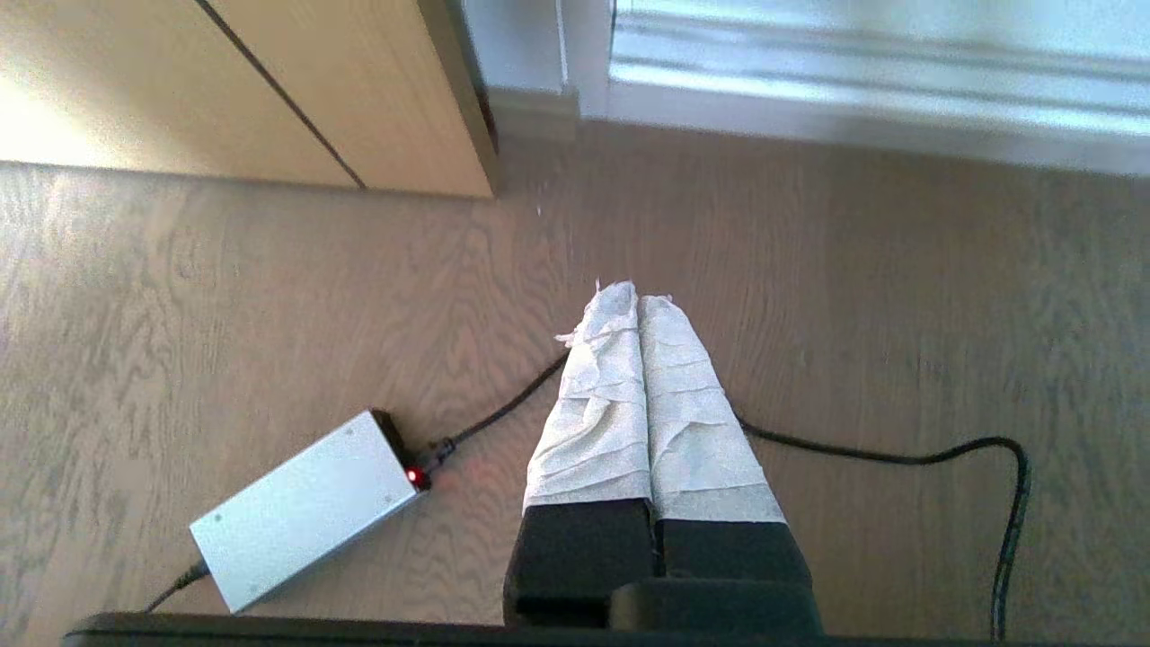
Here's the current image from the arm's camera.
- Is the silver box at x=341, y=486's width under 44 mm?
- Nope
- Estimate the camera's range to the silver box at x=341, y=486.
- Approx. 600 mm
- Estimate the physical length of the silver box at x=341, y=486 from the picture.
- Approx. 217 mm
